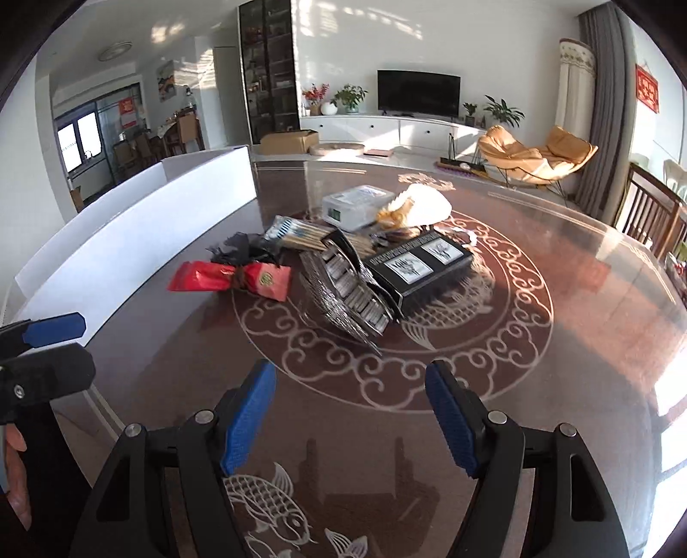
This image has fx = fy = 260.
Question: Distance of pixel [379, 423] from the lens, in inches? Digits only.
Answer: 6.4

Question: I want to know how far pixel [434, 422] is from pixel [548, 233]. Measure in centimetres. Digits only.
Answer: 38.1

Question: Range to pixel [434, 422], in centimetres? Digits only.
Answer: 16.0

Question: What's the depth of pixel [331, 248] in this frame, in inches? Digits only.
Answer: 7.1

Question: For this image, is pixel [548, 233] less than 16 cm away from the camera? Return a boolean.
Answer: false

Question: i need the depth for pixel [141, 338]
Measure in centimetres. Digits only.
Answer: 21.6

